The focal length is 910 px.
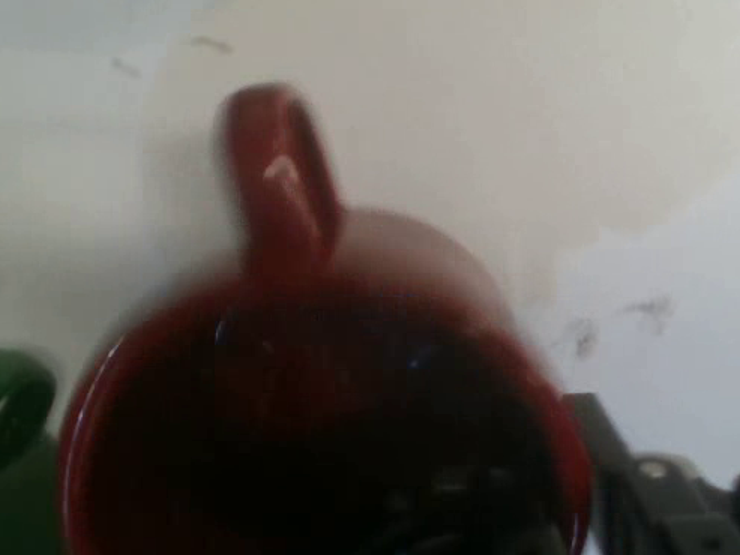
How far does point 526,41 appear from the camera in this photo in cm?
24.3

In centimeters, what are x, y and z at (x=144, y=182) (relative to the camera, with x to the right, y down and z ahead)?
(-6.3, -2.7, 25.7)

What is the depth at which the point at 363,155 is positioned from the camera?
25.0 centimetres

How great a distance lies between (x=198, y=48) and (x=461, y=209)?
84mm

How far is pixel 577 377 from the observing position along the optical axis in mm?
252

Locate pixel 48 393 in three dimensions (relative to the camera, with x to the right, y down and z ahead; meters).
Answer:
(-0.083, 0.030, 0.236)

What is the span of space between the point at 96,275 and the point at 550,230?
12.8 cm

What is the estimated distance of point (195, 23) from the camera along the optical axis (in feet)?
0.820

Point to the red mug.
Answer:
[293, 432]

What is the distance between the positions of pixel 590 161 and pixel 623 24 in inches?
1.42

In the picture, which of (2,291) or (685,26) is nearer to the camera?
(685,26)

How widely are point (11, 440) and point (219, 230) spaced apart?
0.077 meters

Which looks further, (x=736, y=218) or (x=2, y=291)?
(x=2, y=291)

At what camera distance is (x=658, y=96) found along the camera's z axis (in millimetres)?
241

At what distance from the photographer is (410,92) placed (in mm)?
247

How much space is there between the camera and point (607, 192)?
0.245m

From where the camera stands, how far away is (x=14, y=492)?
0.761 feet
